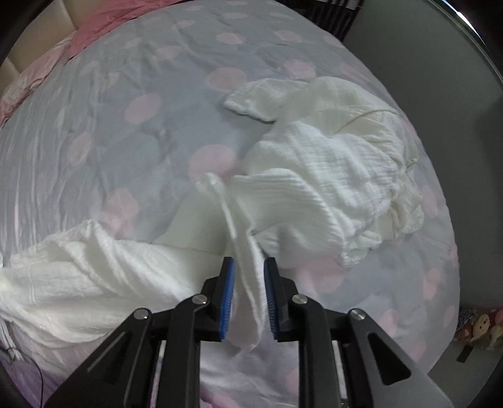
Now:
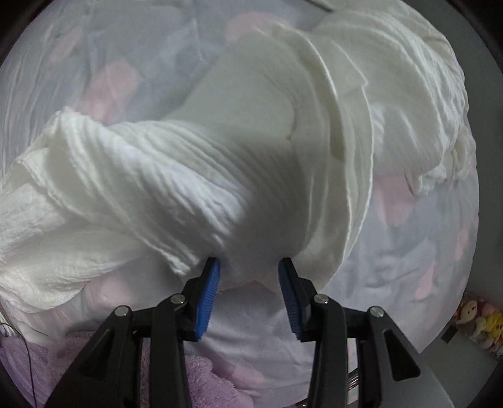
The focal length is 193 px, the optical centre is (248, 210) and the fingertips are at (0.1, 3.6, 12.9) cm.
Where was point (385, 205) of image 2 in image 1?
[312, 281]
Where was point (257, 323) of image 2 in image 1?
[223, 361]
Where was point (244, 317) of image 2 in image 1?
[213, 357]
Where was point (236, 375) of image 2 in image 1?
[215, 401]
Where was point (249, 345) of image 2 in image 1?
[221, 378]
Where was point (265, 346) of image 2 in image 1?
[234, 378]
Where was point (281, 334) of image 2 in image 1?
[243, 371]
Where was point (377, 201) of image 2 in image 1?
[303, 280]
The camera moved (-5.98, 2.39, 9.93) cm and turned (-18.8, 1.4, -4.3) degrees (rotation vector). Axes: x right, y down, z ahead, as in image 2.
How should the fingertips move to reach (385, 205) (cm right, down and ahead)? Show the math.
In image 1: (312, 281)
Lens distortion: too large to triangulate
Estimated depth ≈ 15.4 cm
Right of the camera ≈ 13.3 cm
Down from the camera ≈ -0.5 cm
From the fingertips = (right, down, depth) − fingertips = (13.3, -0.5, 15.4) − (0.1, 3.6, 12.9) = (13.2, -4.1, 2.5) cm
Between the fingers? no
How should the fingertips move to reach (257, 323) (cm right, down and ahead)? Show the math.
In image 1: (223, 361)
Lens distortion: too large to triangulate
Estimated depth ≈ 15.6 cm
Right of the camera ≈ 0.8 cm
Down from the camera ≈ 10.4 cm
From the fingertips = (right, down, depth) − fingertips = (0.8, 10.4, 15.6) − (0.1, 3.6, 12.9) = (0.7, 6.8, 2.7) cm
Between the fingers? no
